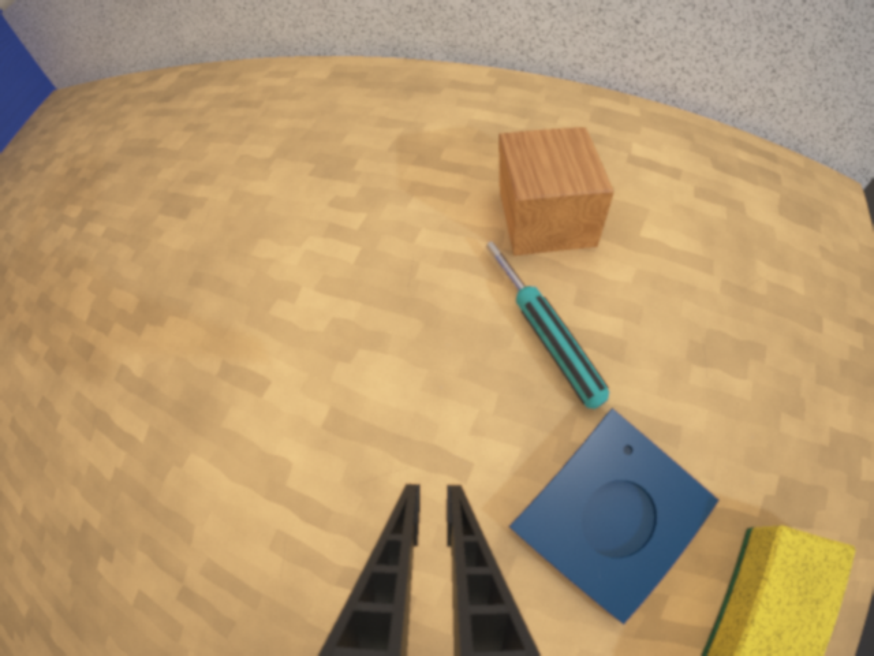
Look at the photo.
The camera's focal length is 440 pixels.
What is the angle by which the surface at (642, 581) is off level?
0°.

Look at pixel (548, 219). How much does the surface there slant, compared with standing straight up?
0°.

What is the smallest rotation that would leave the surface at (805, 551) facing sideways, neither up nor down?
90°.

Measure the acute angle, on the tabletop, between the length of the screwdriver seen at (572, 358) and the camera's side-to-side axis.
62°.

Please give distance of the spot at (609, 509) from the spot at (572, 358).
8 centimeters.

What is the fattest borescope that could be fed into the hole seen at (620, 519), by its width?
4 centimeters.

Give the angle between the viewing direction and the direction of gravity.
26°.

